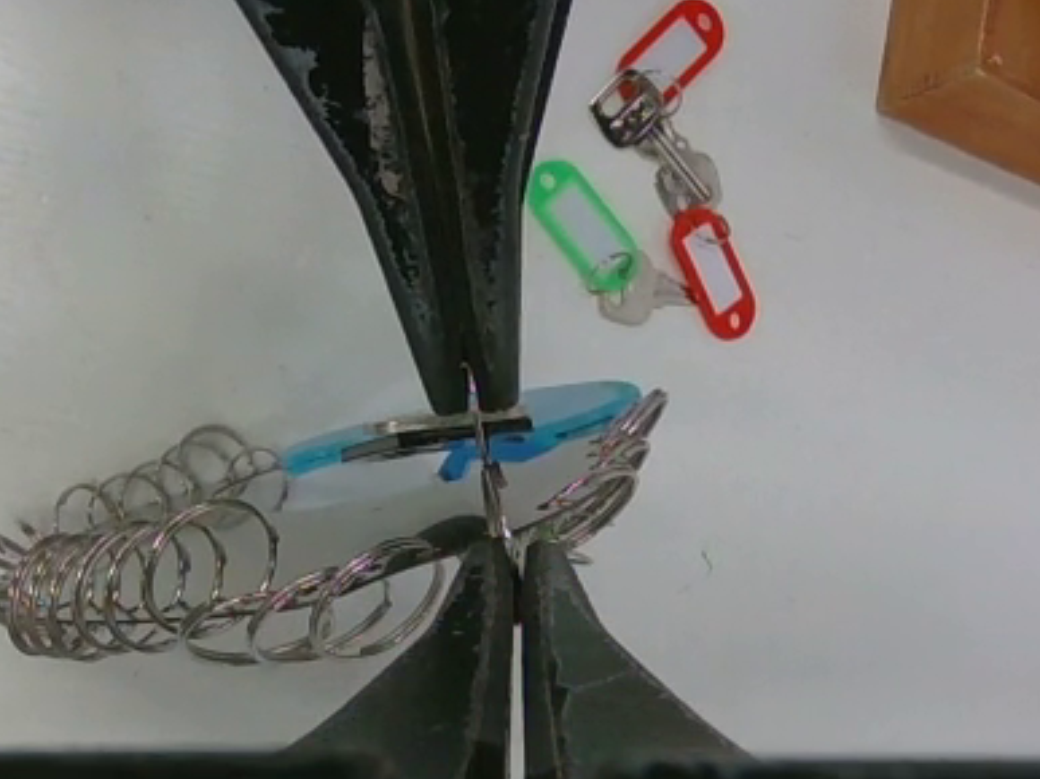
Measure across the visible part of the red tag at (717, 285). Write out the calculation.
Real span ≈ 4.7 cm
Endpoints: (690, 211), (737, 337)
Span in pixels = √((737 - 690)² + (337 - 211)²) = 134 px
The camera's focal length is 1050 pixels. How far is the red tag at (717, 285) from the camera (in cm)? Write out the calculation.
Distance from the camera = focal length × real span / span in pixels = 1050 × 4.7 / 134 = 36.8 cm
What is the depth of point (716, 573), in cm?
36.6
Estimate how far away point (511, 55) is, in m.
0.10
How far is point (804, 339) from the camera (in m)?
0.38
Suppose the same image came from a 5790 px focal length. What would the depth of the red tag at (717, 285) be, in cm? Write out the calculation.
Distance from the camera = focal length × real span / span in pixels = 5790 × 4.7 / 134 = 203.1 cm
